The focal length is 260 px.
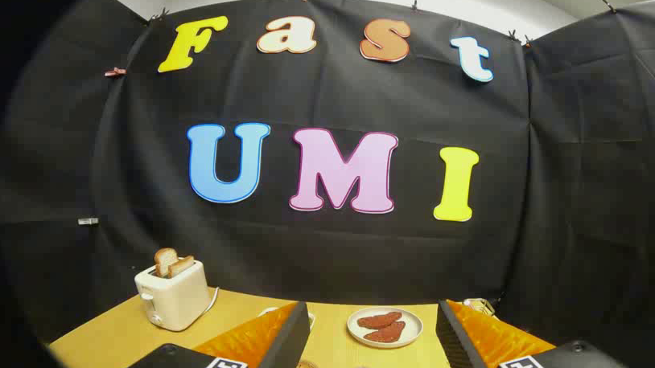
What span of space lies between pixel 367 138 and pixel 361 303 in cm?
67.5

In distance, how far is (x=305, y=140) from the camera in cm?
87.5

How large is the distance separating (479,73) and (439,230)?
75.3 centimetres

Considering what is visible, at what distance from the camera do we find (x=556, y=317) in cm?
56.9

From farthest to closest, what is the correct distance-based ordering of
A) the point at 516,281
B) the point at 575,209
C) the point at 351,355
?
the point at 516,281, the point at 575,209, the point at 351,355

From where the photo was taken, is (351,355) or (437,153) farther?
(437,153)

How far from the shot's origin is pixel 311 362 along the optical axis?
0.44 m

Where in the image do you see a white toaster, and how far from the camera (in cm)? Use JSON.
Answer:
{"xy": [172, 293], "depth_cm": 52.0}

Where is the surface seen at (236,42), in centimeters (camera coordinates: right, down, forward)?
(-40.4, -66.4, 89.2)

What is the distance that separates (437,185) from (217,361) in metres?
0.91

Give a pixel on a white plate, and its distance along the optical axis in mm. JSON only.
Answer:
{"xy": [385, 326], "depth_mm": 581}

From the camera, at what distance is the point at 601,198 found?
50.8 centimetres

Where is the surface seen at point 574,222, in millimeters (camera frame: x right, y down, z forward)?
(851, 145, 608)

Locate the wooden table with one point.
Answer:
(114, 341)

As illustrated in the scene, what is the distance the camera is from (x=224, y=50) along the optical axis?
0.89 meters

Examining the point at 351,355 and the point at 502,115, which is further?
the point at 502,115

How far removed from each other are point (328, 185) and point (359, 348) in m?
0.57

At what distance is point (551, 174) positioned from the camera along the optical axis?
741 millimetres

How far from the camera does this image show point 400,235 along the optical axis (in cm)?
86.5

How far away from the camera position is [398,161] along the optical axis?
0.87 meters
